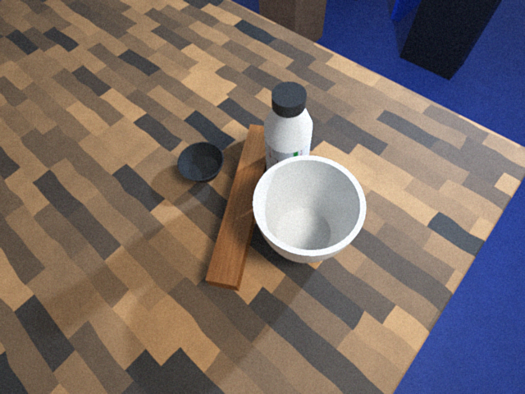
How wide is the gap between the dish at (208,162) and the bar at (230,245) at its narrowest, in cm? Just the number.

1.8

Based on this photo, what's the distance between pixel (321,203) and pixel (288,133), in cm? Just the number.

9.7

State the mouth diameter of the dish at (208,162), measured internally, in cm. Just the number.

5.2

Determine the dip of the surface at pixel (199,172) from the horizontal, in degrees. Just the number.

0

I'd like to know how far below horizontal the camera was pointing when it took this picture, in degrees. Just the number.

62

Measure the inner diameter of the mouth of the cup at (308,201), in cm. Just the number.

9.0

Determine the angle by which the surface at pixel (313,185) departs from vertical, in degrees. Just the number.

13

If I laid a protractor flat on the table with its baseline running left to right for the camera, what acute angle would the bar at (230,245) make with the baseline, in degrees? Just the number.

78

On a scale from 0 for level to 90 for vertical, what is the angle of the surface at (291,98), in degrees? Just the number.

0

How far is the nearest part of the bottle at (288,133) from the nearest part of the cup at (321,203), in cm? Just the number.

0.5

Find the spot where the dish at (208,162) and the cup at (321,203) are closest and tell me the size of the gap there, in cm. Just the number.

7.4

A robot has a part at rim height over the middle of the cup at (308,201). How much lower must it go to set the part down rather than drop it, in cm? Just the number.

7.2

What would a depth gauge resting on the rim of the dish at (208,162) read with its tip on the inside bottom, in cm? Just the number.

1.7

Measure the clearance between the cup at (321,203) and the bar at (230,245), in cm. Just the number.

1.4

